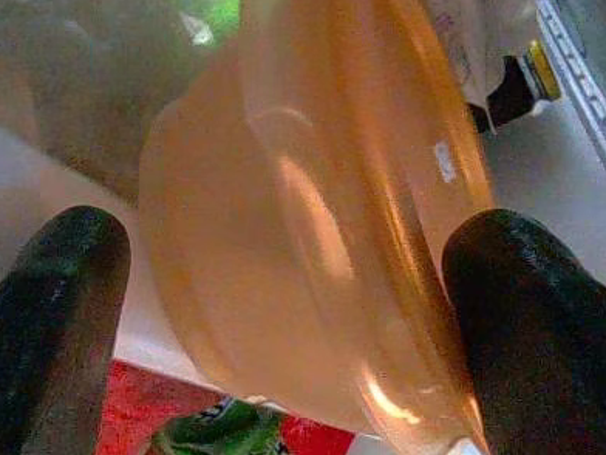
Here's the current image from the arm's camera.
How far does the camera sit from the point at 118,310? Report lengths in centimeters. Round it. 9 centimeters
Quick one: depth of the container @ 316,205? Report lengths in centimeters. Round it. 9 centimeters
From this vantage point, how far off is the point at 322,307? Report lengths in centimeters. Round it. 10 centimeters
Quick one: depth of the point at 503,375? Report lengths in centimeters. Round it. 9 centimeters
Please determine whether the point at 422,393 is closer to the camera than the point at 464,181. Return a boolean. true
